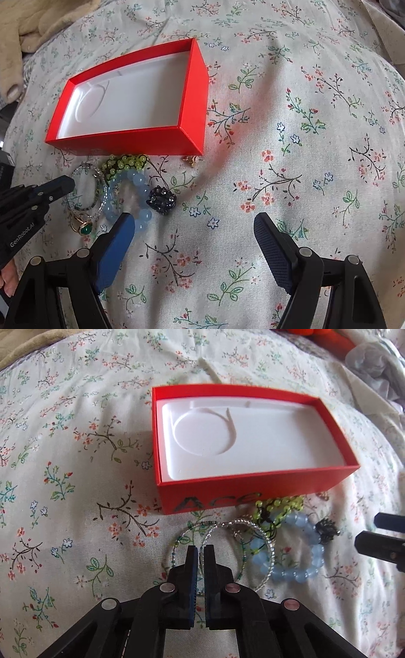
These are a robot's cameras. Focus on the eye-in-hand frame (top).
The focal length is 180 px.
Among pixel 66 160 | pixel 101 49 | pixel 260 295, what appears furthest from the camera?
pixel 101 49

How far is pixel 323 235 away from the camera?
0.406 feet

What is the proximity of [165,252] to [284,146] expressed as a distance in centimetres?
14.1

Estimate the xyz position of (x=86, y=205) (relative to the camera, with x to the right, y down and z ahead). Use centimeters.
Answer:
(-13.7, 4.8, 18.4)

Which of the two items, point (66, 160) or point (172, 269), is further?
point (66, 160)

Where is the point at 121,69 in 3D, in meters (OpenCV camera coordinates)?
(-0.086, -0.104, 0.167)

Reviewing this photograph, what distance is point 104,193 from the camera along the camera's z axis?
183mm

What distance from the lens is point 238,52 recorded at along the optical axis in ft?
0.63

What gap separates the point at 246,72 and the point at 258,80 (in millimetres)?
18

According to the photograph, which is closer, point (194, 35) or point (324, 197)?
point (324, 197)

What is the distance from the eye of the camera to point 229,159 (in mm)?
154

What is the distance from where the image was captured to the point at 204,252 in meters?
0.14

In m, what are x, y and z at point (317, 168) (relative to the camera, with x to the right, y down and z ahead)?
(0.103, 0.003, 0.142)

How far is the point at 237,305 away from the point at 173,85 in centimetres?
19.2

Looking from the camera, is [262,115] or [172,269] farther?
[262,115]

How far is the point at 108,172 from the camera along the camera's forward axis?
180 millimetres

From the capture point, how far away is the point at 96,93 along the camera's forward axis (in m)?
0.18

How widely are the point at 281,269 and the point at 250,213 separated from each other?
0.246 ft

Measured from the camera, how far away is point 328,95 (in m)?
0.15

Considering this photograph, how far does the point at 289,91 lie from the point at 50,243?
1.146 ft

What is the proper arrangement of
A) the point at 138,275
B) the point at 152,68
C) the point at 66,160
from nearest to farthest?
the point at 138,275
the point at 152,68
the point at 66,160

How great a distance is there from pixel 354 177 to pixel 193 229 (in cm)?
15.7

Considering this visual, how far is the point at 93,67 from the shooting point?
0.17m
